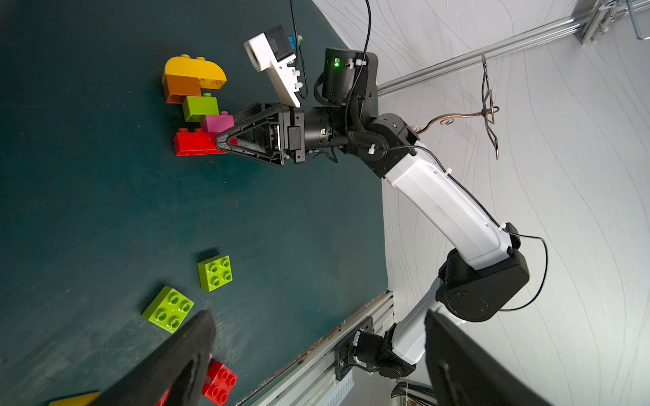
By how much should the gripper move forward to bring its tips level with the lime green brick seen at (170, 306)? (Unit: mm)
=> 99 millimeters
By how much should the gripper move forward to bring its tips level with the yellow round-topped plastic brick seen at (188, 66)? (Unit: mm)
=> 221 millimeters
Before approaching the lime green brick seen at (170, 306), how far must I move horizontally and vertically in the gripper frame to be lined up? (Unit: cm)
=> left 15.6 centimeters, then down 11.2 centimeters
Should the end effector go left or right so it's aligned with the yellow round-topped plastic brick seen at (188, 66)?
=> left
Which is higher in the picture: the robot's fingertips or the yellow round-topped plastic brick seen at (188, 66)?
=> the yellow round-topped plastic brick seen at (188, 66)
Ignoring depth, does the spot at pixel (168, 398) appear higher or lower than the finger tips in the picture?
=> lower
